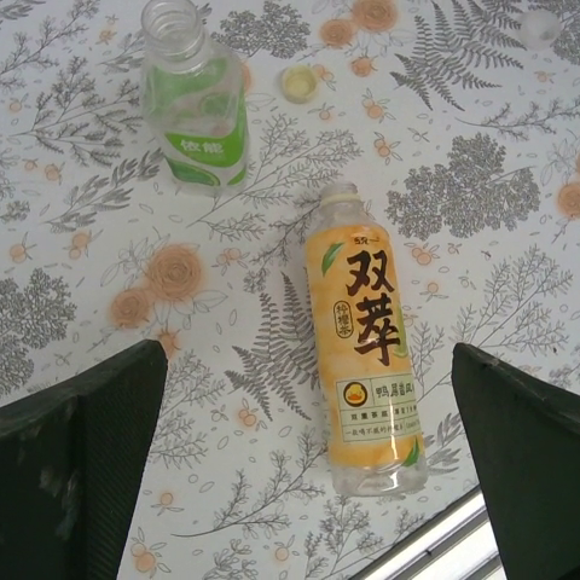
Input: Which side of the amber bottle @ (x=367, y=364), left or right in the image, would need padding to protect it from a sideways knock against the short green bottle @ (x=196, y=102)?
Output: left
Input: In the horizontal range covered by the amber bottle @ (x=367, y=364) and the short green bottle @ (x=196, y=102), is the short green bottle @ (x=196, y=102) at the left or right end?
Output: left
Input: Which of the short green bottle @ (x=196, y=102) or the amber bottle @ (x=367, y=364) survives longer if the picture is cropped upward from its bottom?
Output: the short green bottle
